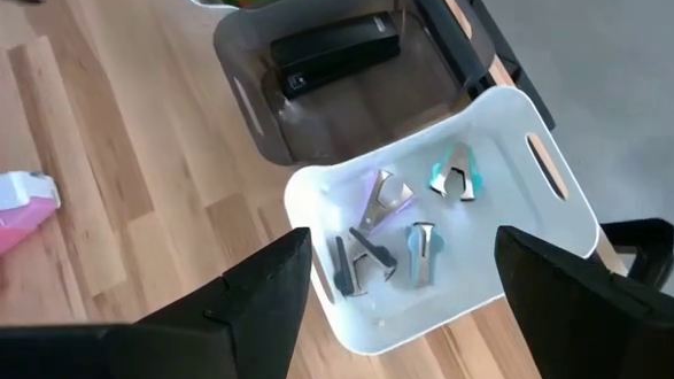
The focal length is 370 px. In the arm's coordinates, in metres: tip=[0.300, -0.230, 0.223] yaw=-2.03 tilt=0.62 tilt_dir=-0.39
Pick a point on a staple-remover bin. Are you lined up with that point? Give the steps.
Staple-remover bin: at (401, 246)
Going straight down, the gripper lands at: (398, 264)
Gap right in the image ≈ 0.002 m
Gap up in the image ≈ 0.016 m
Image right, in the arm's axes = (cos(yaw), sin(yaw)) = (cos(-2.03), sin(-2.03)) = (-0.443, -0.896)
Image up, in the arm's axes = (-sin(yaw), cos(yaw)) = (0.896, -0.443)
Move = gap right × image right + gap up × image up = 0.002 × (-0.443, -0.896) + 0.016 × (0.896, -0.443) = (0.013, -0.009) m
Goal = tip + move = (0.300, -0.230) + (0.013, -0.009) = (0.313, -0.239) m
Length of the move = √(0.013² + (-0.009)²) = 0.016 m
Lined up (within 0.02 m)? 0.016 < 0.02, so yes
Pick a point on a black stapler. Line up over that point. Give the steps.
Black stapler: at (333, 49)
Going straight down, the gripper lands at: (398, 264)
Gap right in the image ≈ -0.055 m
Gap up in the image ≈ 0.181 m
Image right, in the arm's axes = (cos(yaw), sin(yaw)) = (cos(-2.03), sin(-2.03)) = (-0.443, -0.896)
Image up, in the arm's axes = (-sin(yaw), cos(yaw)) = (0.896, -0.443)
Move = gap right × image right + gap up × image up = -0.055 × (-0.443, -0.896) + 0.181 × (0.896, -0.443) = (0.187, -0.031) m
Goal = tip + move = (0.300, -0.230) + (0.187, -0.031) = (0.487, -0.261) m
Length of the move = √(0.187² + (-0.031)²) = 0.190 m
Already lined up (within 0.02 m)? 0.190 ≥ 0.02, so no
